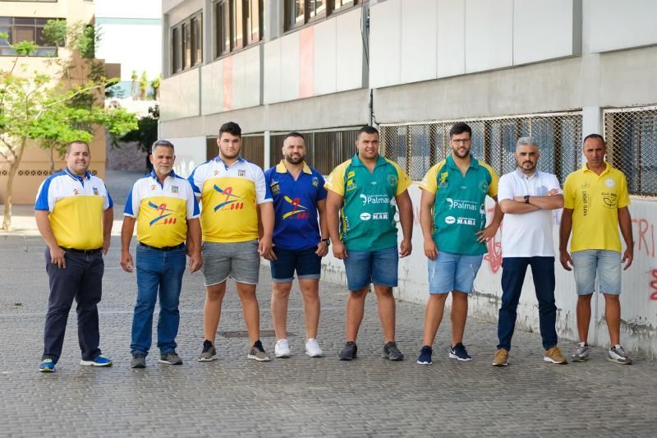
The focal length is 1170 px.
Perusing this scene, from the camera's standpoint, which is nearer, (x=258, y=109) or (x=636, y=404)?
(x=636, y=404)

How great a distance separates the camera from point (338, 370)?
8922 millimetres

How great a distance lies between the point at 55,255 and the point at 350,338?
245 centimetres

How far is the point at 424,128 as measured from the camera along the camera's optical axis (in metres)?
14.3

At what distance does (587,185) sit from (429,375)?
6.56 ft

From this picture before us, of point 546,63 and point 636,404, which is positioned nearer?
point 636,404

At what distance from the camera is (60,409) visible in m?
7.38

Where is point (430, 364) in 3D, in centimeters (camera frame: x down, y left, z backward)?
(114, -80, -920)

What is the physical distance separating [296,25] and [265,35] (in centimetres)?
122

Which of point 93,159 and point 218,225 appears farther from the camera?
point 93,159

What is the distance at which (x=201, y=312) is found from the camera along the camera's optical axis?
12711 mm

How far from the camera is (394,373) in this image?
346 inches

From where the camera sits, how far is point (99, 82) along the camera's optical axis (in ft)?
142

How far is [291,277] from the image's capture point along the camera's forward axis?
9.61 m

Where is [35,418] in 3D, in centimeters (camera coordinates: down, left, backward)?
(121, 178, -711)

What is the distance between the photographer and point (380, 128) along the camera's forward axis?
15.7 metres

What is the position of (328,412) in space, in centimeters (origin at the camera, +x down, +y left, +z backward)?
(122, 0, -733)

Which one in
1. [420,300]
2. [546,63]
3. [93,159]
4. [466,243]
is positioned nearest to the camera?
[466,243]

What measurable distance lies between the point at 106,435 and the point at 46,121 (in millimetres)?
26456

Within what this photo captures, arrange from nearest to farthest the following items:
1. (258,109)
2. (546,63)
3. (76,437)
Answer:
(76,437) < (546,63) < (258,109)

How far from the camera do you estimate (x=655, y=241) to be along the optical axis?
9.54m

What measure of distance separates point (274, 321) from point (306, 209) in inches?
37.5

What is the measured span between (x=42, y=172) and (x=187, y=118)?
2244 centimetres
